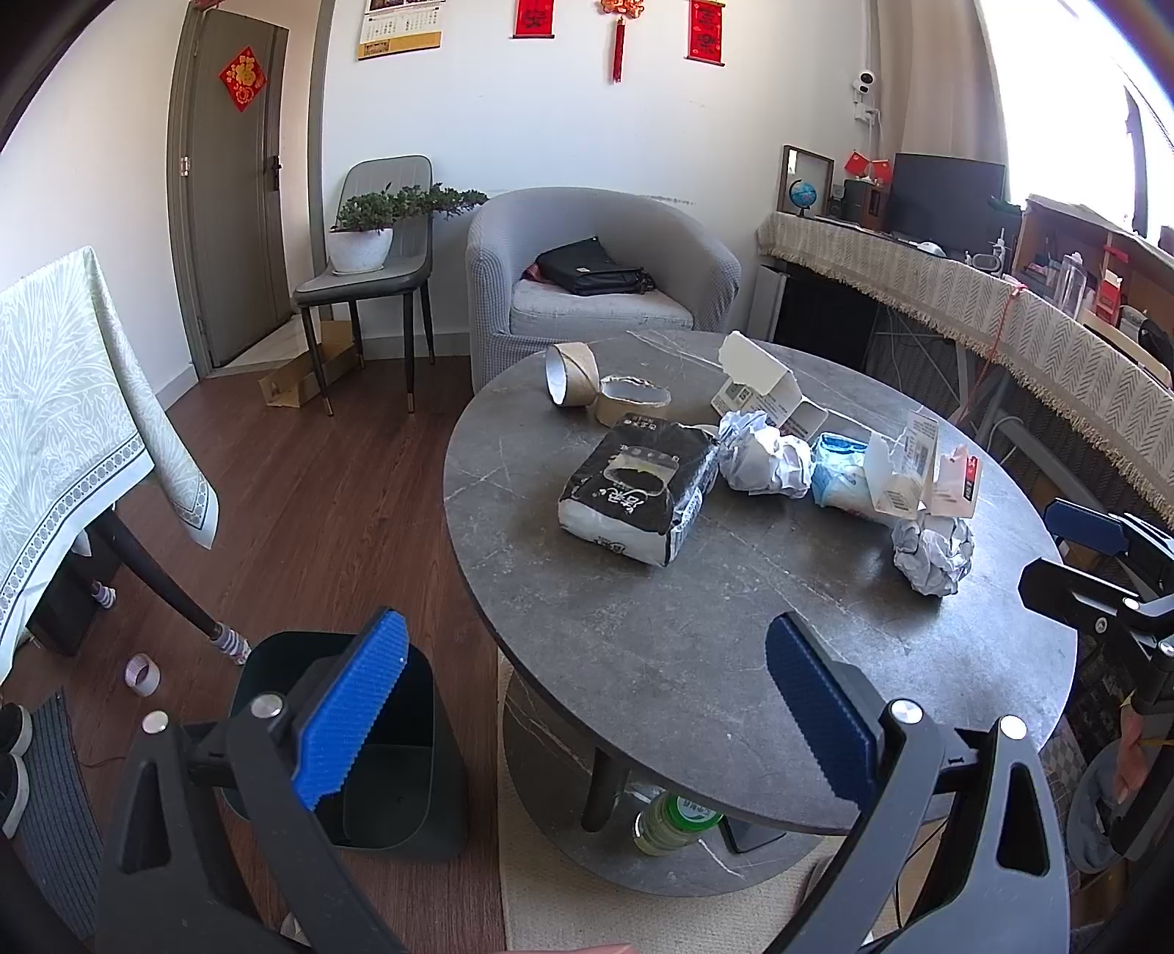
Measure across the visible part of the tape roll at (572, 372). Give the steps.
True span ≈ 4.3 cm
Opposite edges: (569, 342), (575, 407)
Span in pixels = √((575 - 569)² + (407 - 342)²) = 65 px
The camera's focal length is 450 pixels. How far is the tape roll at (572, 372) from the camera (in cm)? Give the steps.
Depth = focal length · true span / span in pixels = 450 · 4.3 / 65 = 29.8 cm
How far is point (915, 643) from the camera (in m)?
0.158
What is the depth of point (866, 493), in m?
0.215
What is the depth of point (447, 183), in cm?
129.4
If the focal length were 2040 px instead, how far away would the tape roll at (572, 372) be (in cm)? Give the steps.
Depth = focal length · true span / span in pixels = 2040 · 4.3 / 65 = 135.0 cm
